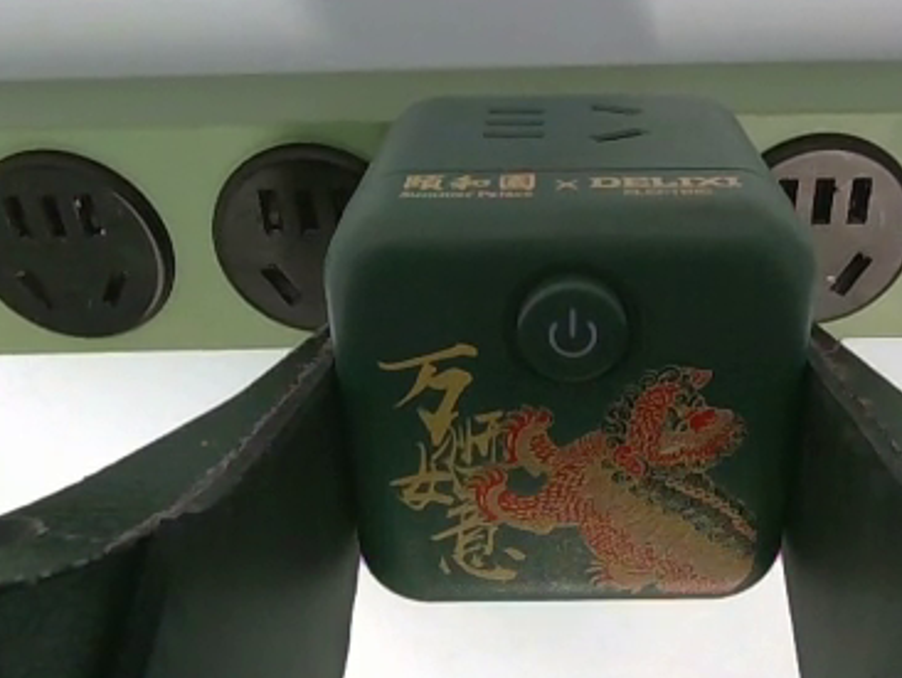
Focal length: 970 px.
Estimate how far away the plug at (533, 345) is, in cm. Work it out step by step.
Physical span ≈ 5.9 cm
Opposite edges: (336, 345), (809, 345)
Span in pixels = 809 − 336 = 473 px
Distance from the camera = focal length × physical span / span in pixels = 970 × 5.9 / 473 = 12.1 cm
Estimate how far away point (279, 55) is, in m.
0.21
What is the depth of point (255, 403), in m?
0.12
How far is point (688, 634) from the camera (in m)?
0.28
